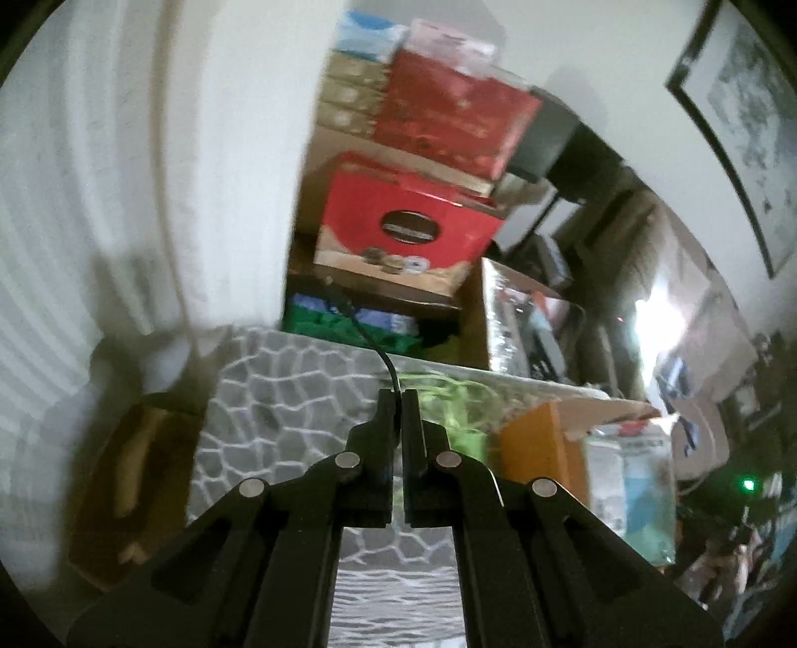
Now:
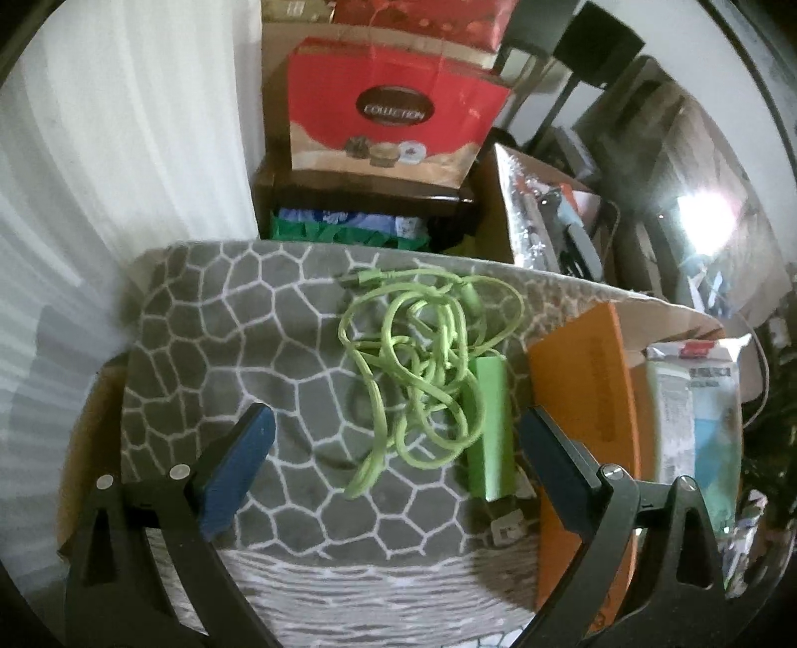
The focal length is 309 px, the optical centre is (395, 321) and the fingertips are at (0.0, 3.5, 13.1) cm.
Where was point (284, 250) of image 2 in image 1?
[339, 351]
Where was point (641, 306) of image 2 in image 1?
[583, 402]
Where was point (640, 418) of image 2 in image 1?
[576, 475]
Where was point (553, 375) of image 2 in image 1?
[516, 448]
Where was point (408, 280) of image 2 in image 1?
[423, 381]
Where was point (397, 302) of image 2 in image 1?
[421, 399]
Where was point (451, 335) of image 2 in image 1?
[450, 421]
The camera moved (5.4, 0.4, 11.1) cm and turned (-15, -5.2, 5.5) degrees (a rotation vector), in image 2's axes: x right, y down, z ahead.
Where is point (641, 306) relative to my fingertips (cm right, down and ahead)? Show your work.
Match in image 1: (583, 402)
Lens distortion: too large to triangulate
Depth by eye ≈ 17.4 cm
Right of the camera ≈ 18.2 cm
Down from the camera ≈ -1.1 cm
Offset = (right, down, depth) - fingertips = (18.2, -1.1, 17.4) - (0.0, 3.5, 13.1) = (18.2, -4.6, 4.3) cm
Between the fingers? no
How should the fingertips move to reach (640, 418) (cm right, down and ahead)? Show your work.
Match in image 1: (576, 475)
Lens distortion: too large to triangulate
Depth by eye ≈ 16.7 cm
Right of the camera ≈ 18.2 cm
Down from the camera ≈ 7.3 cm
Offset = (right, down, depth) - fingertips = (18.2, 7.3, 16.7) - (0.0, 3.5, 13.1) = (18.2, 3.8, 3.6) cm
Between the fingers? no
